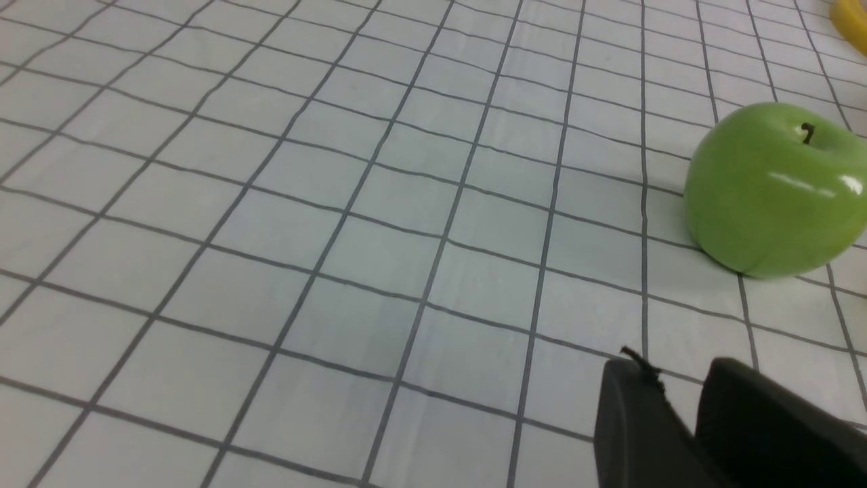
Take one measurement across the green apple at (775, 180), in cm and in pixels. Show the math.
Actual size ≈ 8.0 cm
Edge pixels: (775, 103), (775, 276)
Apparent size = 276 − 103 = 173 px
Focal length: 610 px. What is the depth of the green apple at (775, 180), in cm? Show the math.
Distance = focal length × actual size ÷ apparent size = 610 × 8.0 ÷ 173 = 28.2 cm
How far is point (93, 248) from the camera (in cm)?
24.5
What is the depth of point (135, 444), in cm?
19.7
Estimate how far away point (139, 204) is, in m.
0.26
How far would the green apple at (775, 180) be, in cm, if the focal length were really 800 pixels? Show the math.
Distance = focal length × actual size ÷ apparent size = 800 × 8.0 ÷ 173 = 37.0 cm
